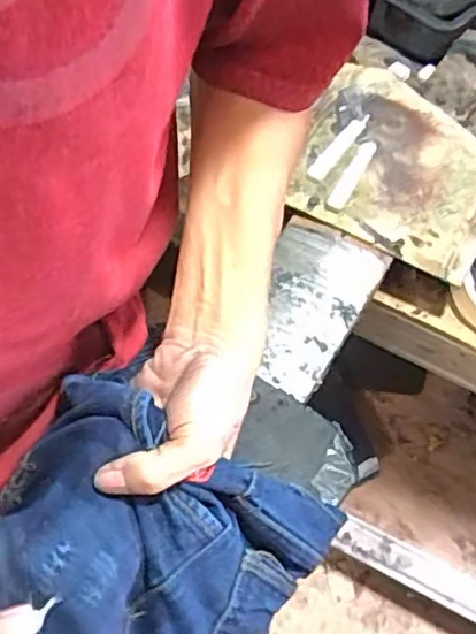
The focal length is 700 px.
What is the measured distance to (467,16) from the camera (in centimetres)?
76.7

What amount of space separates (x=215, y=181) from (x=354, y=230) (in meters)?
0.21

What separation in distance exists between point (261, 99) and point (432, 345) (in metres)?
0.33

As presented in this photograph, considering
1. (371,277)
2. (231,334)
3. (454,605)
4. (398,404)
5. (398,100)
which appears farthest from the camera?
(398,404)

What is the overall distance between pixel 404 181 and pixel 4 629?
49.8 cm

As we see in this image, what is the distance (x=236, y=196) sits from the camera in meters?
0.43

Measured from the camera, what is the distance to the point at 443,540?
1368mm

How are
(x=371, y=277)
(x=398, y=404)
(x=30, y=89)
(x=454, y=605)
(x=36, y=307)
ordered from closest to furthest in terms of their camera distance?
1. (x=30, y=89)
2. (x=36, y=307)
3. (x=371, y=277)
4. (x=454, y=605)
5. (x=398, y=404)

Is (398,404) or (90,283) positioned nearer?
(90,283)

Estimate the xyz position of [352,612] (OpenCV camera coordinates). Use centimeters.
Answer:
(21.3, 55.2, 129.7)

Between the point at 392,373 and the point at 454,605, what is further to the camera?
the point at 392,373

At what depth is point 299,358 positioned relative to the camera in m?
0.56

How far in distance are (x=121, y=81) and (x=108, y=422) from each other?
0.607 feet

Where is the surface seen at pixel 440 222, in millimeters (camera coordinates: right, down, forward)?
(179, -83, 627)

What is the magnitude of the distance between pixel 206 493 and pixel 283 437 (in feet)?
0.52

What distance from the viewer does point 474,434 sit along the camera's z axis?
1.43 m

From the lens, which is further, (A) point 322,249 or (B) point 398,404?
(B) point 398,404

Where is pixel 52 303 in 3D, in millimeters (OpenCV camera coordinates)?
(-100, -7, 373)

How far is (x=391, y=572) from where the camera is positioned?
4.265ft

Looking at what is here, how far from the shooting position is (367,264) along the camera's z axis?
0.61 metres

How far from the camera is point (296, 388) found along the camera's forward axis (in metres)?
0.55

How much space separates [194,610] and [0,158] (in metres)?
0.26

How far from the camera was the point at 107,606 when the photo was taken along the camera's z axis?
357 millimetres
